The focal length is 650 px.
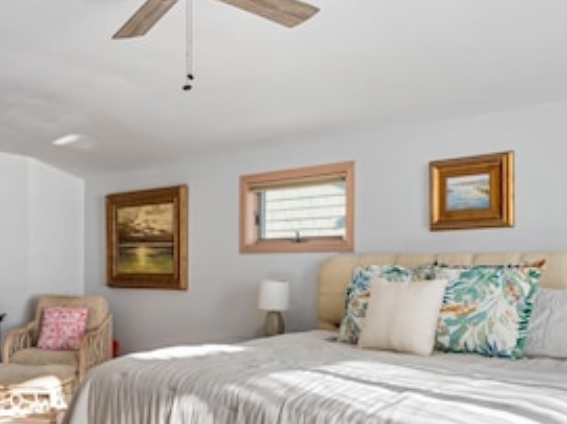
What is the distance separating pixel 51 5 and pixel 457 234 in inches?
111

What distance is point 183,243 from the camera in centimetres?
582

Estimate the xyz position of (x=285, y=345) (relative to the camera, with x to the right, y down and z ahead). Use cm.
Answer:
(0, 75, 367)

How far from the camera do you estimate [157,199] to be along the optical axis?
19.8ft

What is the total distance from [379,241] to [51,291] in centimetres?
358

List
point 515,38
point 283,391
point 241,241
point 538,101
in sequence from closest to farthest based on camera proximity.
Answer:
point 283,391 < point 515,38 < point 538,101 < point 241,241

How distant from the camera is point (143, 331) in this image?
614 cm

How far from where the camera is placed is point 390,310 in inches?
142

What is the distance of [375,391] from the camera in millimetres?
2400

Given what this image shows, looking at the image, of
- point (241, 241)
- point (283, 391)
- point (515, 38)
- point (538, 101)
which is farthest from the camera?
point (241, 241)

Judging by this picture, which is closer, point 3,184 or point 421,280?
point 421,280

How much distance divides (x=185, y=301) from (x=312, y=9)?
3.73 m

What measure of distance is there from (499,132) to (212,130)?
1.96 m

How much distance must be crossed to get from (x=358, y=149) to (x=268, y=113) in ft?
2.37

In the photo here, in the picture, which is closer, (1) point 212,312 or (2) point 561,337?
(2) point 561,337

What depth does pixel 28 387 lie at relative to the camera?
4558 mm

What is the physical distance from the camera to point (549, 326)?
11.6ft

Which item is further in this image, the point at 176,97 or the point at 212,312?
the point at 212,312

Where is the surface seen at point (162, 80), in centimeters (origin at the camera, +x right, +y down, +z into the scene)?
(-78, -83, 416)

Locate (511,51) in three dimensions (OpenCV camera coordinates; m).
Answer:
(1.07, -0.77, 3.60)

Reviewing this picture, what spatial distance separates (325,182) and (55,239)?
309 centimetres

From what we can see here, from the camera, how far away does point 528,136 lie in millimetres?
4258

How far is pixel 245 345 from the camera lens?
3.60 metres
